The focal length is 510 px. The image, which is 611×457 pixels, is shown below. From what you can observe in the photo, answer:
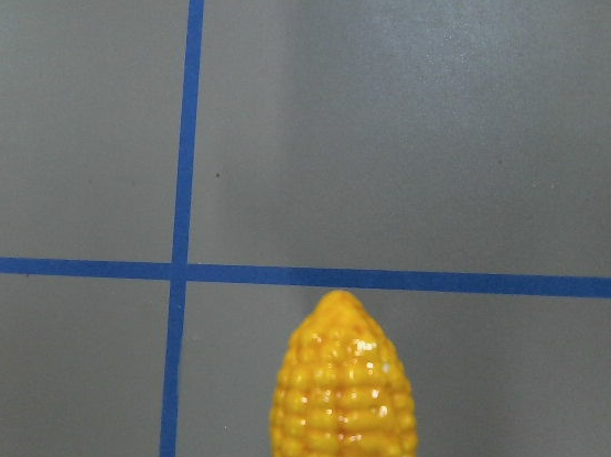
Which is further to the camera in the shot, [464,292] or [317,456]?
[464,292]

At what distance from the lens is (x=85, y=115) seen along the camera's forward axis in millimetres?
319

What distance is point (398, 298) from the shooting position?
274 millimetres

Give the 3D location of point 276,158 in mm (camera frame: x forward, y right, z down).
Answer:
(292, -17, -41)

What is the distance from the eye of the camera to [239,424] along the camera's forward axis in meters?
0.287

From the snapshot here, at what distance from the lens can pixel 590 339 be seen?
25.5 cm

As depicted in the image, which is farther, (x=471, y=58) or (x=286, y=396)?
(x=471, y=58)

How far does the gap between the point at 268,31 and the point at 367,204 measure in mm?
119

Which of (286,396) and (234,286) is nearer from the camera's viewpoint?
(286,396)

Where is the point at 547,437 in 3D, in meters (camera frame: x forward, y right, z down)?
(0.256, 0.119, 0.103)

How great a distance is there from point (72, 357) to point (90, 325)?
0.076ft

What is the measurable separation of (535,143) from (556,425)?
5.58 inches

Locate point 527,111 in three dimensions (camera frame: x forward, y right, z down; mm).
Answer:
(267, 116, -61)

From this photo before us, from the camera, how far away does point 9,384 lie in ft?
1.041

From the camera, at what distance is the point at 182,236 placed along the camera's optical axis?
0.986 feet

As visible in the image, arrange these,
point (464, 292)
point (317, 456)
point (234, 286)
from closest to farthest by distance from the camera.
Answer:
point (317, 456) → point (464, 292) → point (234, 286)

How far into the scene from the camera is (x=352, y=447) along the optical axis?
0.449ft

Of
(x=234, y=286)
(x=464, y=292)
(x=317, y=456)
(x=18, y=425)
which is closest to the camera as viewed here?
(x=317, y=456)

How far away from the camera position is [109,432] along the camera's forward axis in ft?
0.989

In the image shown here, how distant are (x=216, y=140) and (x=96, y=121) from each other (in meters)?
0.082

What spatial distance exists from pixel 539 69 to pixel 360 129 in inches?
3.86

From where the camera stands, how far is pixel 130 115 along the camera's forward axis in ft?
1.025

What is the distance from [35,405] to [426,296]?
9.64 inches
